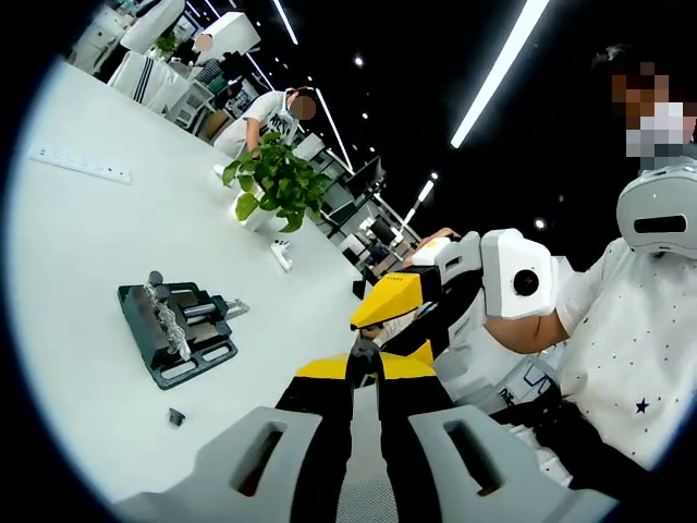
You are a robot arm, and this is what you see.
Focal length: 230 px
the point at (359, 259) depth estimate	444 centimeters
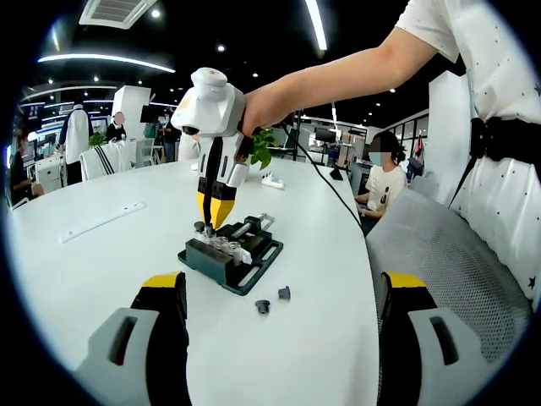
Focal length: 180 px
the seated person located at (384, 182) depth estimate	106 centimeters
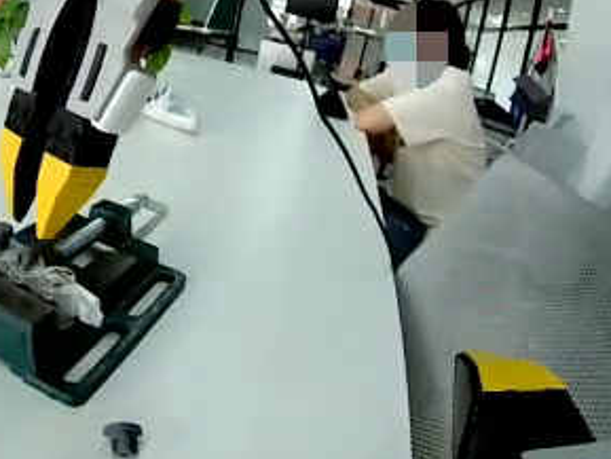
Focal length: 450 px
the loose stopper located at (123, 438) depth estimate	18 centimeters
